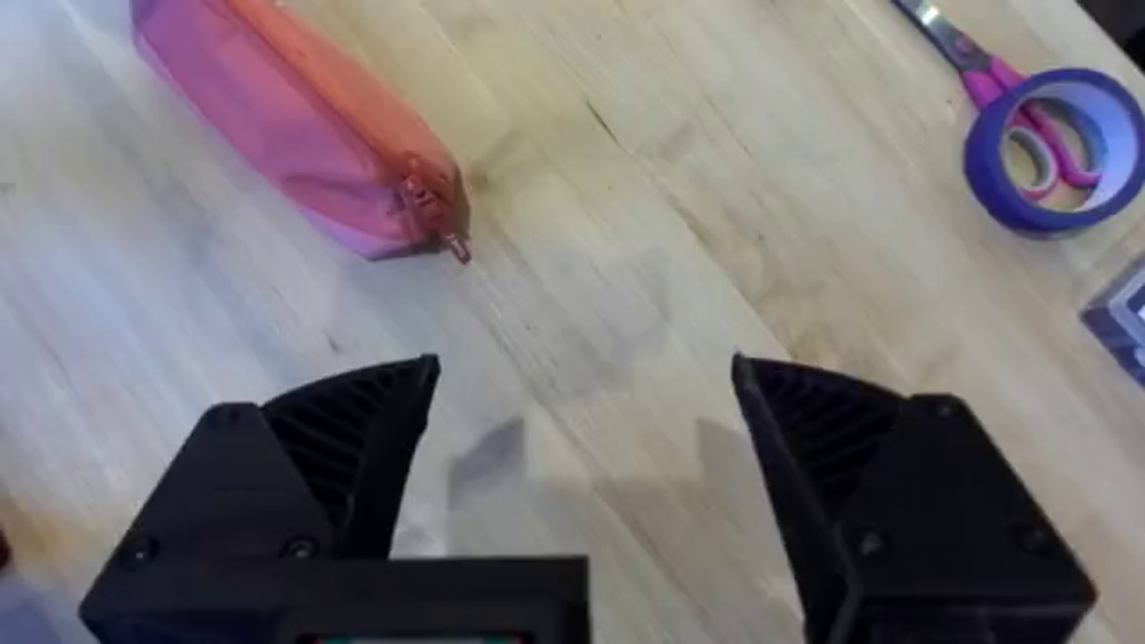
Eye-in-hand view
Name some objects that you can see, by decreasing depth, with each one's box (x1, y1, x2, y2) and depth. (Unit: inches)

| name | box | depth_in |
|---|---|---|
| pink scissors | [893, 0, 1102, 200] | 16.6 |
| blue tape roll | [964, 70, 1145, 234] | 15.7 |
| pink pencil case | [131, 0, 471, 261] | 12.8 |

